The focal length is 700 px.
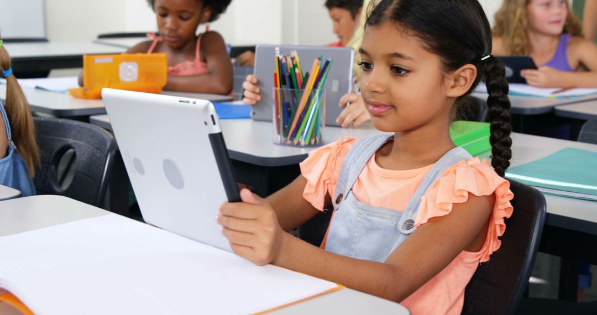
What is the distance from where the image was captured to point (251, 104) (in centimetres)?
210

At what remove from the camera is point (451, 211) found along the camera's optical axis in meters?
1.04

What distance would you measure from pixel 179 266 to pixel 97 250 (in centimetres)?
14

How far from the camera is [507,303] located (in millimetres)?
1054

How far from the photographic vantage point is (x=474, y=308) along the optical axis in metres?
1.12

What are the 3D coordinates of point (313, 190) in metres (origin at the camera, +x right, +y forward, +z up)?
(0.03, 1.29, -0.06)

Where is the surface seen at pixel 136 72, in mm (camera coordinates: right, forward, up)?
(-569, 2467, 301)

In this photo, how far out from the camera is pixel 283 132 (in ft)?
5.82

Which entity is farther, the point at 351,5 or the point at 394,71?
the point at 351,5

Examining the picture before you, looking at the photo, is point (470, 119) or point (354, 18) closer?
point (470, 119)

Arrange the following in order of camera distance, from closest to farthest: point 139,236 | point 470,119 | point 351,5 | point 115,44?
1. point 139,236
2. point 470,119
3. point 351,5
4. point 115,44

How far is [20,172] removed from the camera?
1.67 metres

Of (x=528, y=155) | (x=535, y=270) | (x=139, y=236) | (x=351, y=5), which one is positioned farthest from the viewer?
(x=351, y=5)

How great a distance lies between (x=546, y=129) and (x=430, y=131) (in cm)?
146

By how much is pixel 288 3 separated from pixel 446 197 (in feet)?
15.5

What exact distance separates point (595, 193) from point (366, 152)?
0.43m

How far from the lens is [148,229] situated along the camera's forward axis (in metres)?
1.05

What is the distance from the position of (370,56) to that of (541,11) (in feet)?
6.94

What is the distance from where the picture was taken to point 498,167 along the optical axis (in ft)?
4.11

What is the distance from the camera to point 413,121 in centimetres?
113

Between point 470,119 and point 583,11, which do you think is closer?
point 470,119

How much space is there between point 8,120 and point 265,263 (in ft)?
3.50

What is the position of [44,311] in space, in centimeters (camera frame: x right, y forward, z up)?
(-27, 75, -16)
